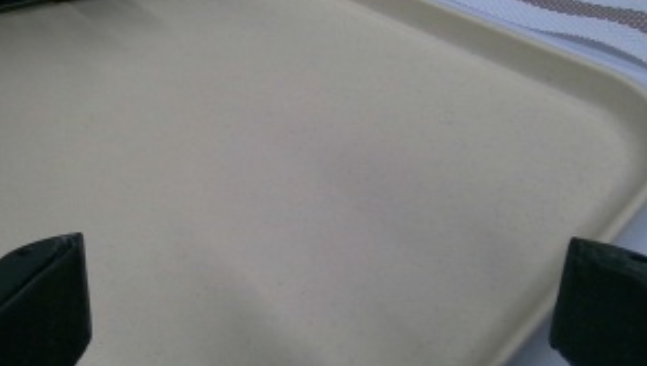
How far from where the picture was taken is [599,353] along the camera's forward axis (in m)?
0.083

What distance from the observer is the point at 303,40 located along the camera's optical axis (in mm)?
221

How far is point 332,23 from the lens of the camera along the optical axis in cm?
22.5

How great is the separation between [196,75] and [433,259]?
134 mm

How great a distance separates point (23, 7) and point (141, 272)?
0.217 meters

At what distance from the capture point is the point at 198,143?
0.191 metres

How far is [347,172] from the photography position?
17.3 centimetres

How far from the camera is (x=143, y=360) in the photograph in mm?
139

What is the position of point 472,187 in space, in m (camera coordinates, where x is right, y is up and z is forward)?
(0.049, -0.002, 0.164)

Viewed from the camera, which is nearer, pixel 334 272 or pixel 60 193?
pixel 334 272

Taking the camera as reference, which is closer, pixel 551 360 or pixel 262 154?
pixel 551 360

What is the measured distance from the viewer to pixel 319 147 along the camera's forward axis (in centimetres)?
18.2

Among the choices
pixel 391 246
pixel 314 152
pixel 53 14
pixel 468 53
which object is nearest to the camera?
pixel 391 246

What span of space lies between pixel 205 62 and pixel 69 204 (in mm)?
89

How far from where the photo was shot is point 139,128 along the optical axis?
201 mm

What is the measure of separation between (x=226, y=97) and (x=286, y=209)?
0.066m

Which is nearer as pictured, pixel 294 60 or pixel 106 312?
pixel 106 312

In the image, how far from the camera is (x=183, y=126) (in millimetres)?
198

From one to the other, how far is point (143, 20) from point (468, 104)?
0.562 feet

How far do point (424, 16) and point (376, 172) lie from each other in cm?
8.0

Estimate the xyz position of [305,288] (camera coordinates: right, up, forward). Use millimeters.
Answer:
(-6, -33, 148)

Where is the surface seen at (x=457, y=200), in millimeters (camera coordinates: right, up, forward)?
(43, -6, 161)

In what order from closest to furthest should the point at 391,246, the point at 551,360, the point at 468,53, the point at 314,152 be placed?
the point at 551,360 < the point at 391,246 < the point at 314,152 < the point at 468,53
